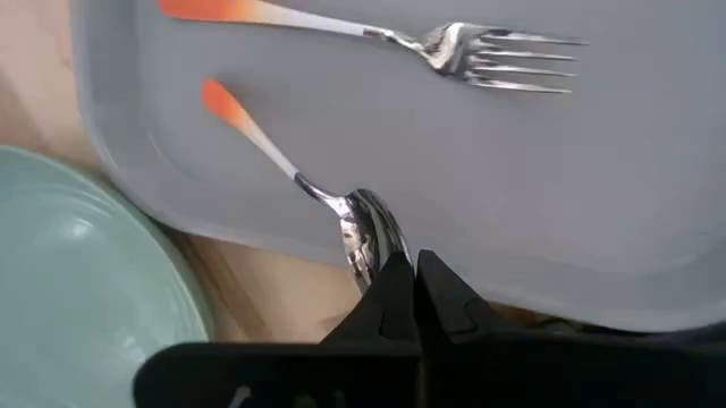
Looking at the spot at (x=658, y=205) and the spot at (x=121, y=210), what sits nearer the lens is the spot at (x=658, y=205).
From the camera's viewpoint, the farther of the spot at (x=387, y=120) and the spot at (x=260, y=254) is the spot at (x=260, y=254).
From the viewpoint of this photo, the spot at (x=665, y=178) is 17.3 cm away.
